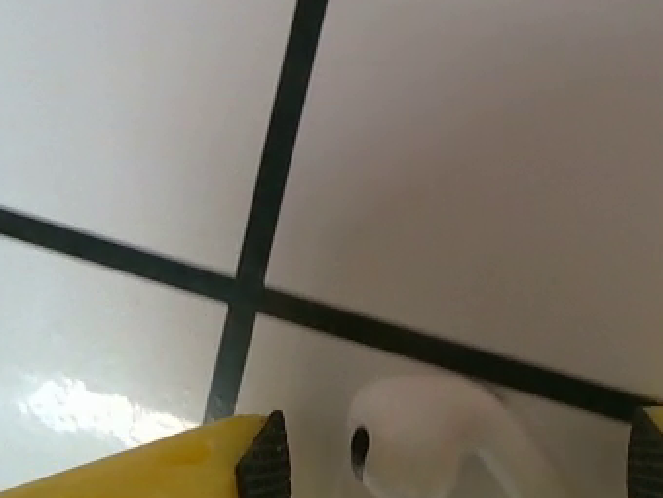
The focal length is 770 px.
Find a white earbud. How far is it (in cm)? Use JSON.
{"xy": [416, 424], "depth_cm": 10.0}
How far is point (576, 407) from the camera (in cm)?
9.7
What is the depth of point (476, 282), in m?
0.097
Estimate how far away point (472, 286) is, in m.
0.097
